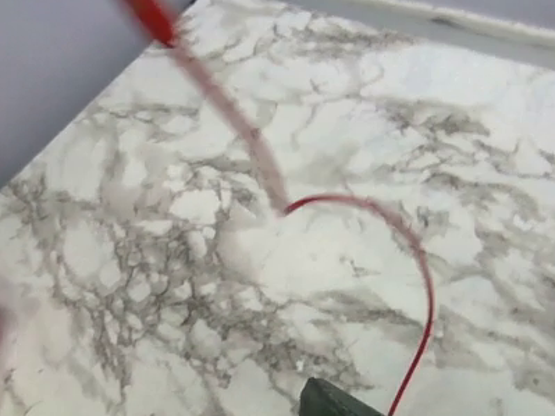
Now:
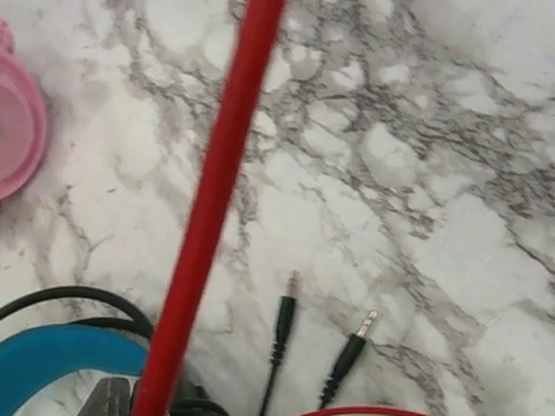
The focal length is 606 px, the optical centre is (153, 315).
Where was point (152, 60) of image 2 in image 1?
[67, 283]
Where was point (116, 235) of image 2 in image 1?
[42, 401]
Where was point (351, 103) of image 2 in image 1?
[185, 307]
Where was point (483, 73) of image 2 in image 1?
[255, 287]
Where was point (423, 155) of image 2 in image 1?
[224, 337]
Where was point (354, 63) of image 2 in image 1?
[186, 283]
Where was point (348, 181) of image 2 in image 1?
[183, 355]
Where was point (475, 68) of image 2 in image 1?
[251, 285]
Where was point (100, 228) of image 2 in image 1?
[32, 397]
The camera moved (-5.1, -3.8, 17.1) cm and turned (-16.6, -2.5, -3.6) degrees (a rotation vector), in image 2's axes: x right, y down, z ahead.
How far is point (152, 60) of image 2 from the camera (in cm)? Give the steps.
In image 1: (67, 283)
Lens distortion: small
Without the rotation = (67, 283) rotated by (16.6, 2.5, 3.6) degrees = (98, 95)
Parallax in x = 98 - 152 = -54 px
Pixels from centre = 98 - 153 = -55 px
Depth = (focal length * move right - pixels from centre * move ahead) / parallax = (606 * (-5.1) - (-55) * 17.1) / (-54) = (-3090.6 - (-940.5)) / (-54) = -2150.1 / (-54) = 39.8 cm
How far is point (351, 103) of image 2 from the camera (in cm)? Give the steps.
In image 1: (185, 307)
Lens distortion: small
Without the rotation = (185, 307) rotated by (16.6, 2.5, 3.6) degrees = (220, 128)
Parallax in x = 220 - 351 = -131 px
Pixels from centre = 220 - 153 = 67 px
Depth = (focal length * move right - pixels from centre * move ahead) / parallax = (606 * (-5.1) - 67 * 17.1) / (-131) = (-3090.6 - 1145.7) / (-131) = -4236.3 / (-131) = 32.3 cm
